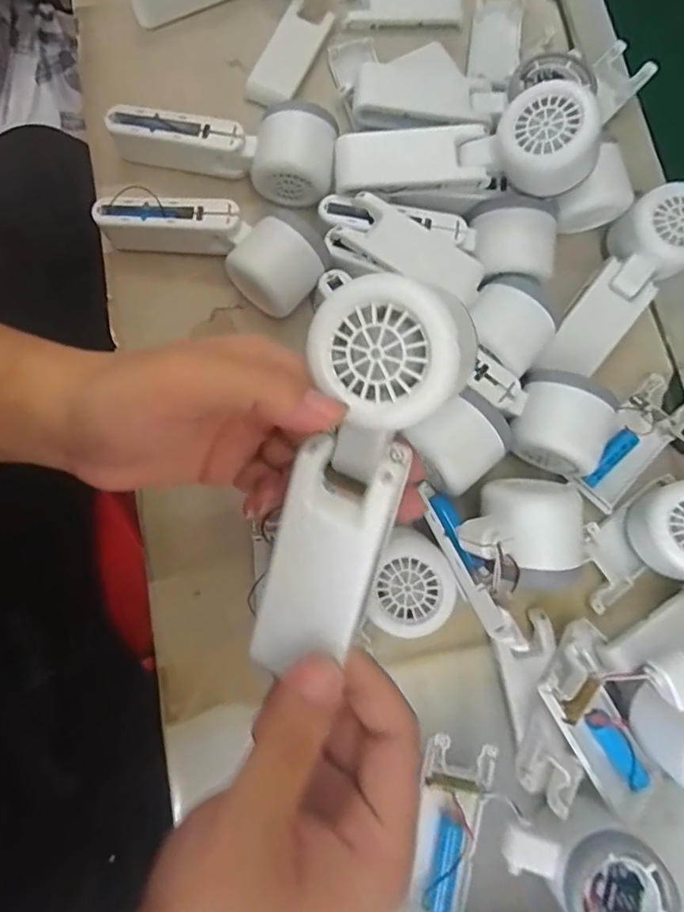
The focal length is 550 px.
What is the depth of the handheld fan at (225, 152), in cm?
40.4
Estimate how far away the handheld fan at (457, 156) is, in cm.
37.2
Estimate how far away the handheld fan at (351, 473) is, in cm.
21.1
